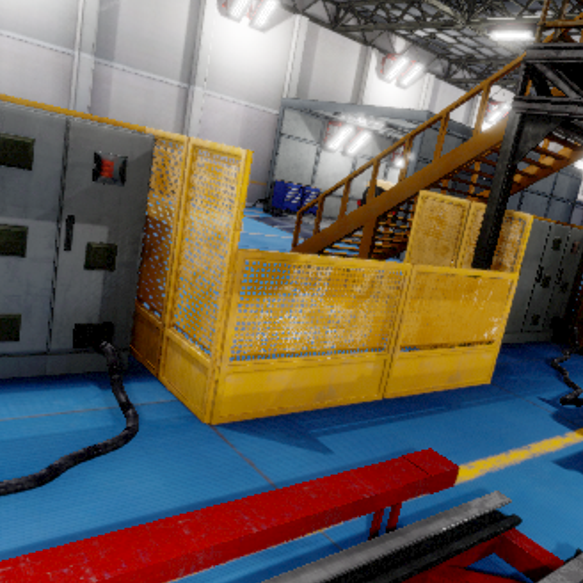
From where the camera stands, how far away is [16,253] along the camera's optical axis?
16.3ft

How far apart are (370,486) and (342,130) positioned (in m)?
21.7

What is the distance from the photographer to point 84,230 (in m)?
5.22

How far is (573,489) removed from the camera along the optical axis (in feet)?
15.1

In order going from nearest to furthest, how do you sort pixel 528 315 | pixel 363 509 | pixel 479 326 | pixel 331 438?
pixel 363 509
pixel 331 438
pixel 479 326
pixel 528 315

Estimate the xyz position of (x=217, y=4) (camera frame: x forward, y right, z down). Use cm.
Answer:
(2252, -247, -1060)

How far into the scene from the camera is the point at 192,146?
519cm

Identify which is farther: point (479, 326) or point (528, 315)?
point (528, 315)

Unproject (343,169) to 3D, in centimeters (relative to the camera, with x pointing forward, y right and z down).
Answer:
(2525, 249, -530)

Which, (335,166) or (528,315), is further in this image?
(335,166)

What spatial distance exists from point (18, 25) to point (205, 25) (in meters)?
5.98

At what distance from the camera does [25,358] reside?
17.3 ft

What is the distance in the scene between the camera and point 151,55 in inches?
860

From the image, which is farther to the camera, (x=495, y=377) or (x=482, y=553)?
(x=495, y=377)

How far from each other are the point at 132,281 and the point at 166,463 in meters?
1.93

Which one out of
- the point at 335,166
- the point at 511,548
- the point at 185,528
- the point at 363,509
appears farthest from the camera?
the point at 335,166

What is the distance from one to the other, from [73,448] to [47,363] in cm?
133

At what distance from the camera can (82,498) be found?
373cm

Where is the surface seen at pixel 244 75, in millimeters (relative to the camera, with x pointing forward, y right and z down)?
(23802, -1621, -8535)

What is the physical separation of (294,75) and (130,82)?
21.8ft

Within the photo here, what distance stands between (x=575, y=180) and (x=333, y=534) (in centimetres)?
2274

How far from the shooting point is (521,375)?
304 inches

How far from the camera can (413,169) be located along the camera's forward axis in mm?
17102
